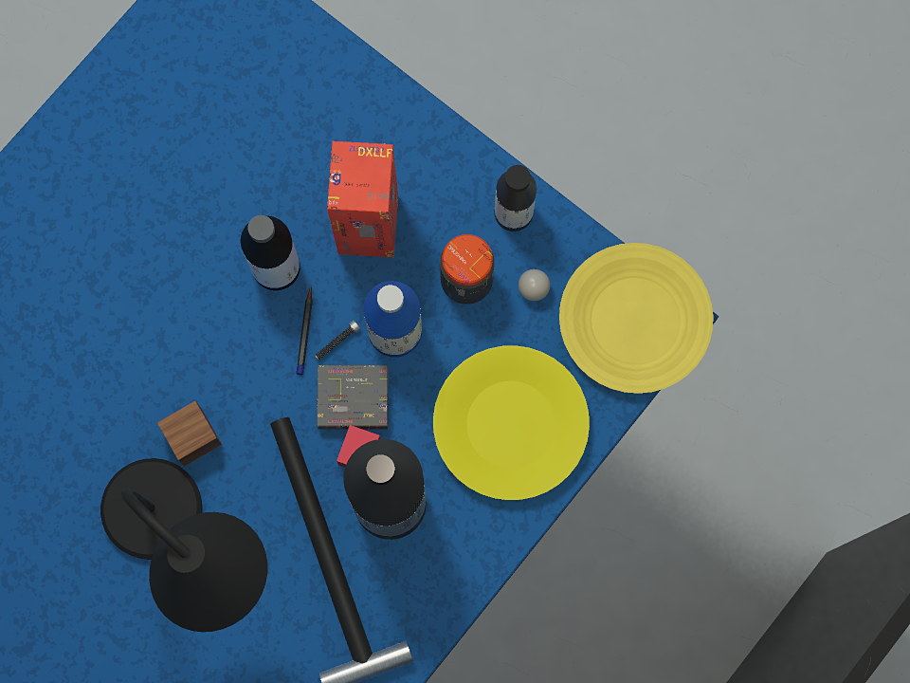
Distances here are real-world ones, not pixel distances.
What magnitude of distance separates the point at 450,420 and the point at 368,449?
0.265 metres

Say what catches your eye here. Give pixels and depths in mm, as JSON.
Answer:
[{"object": "plate", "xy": [511, 422], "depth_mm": 2294}, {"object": "hammer", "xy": [334, 572], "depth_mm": 2235}]

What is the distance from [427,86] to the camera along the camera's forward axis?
3.247m

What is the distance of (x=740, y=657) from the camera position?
304.7 cm

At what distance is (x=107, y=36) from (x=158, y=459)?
0.558 metres

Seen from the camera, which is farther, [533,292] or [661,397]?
[661,397]

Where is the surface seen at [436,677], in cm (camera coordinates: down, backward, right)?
(54.9, -304.0, -3.0)

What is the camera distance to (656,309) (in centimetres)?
232.3

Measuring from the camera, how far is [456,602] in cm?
225.3

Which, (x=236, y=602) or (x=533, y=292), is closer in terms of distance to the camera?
(x=236, y=602)

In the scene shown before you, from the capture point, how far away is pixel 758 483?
3105mm

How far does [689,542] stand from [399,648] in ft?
3.215

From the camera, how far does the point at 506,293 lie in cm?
233.1

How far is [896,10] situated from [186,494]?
1683 mm

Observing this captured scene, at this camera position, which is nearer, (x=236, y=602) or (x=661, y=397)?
(x=236, y=602)

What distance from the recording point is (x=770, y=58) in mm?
3258

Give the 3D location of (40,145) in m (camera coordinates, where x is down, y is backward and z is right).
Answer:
(-0.249, -2.371, -0.528)

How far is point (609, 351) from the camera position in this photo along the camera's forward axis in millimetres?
2312
